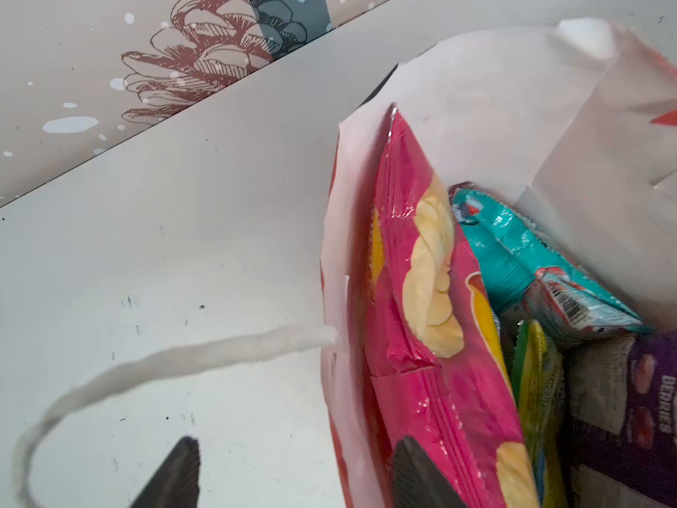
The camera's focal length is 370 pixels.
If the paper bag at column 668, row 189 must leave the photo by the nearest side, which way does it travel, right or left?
right
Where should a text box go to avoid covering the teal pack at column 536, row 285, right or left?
left
